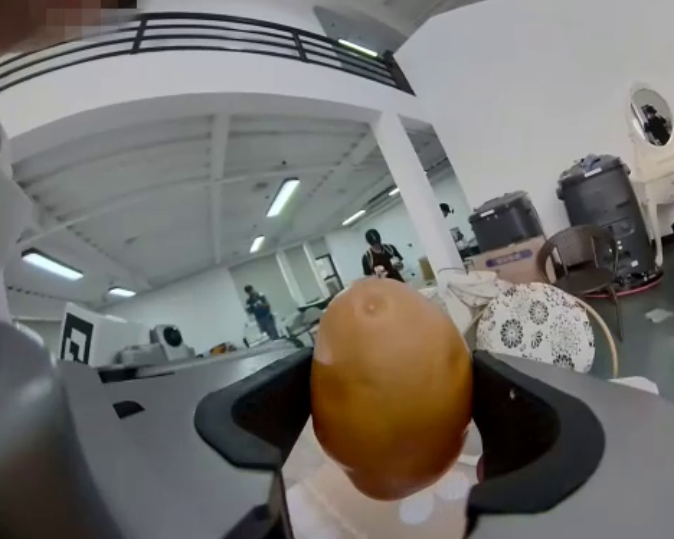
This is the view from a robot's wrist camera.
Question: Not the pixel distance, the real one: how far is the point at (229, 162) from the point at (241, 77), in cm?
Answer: 117.4 centimetres.

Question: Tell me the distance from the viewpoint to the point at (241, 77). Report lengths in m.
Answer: 1.118 metres.

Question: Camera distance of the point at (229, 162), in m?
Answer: 2.171 metres.

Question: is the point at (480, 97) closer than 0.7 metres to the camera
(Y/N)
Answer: N.

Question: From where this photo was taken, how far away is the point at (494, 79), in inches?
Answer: 54.8 inches.

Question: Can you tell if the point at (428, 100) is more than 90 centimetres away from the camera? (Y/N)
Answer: Y.

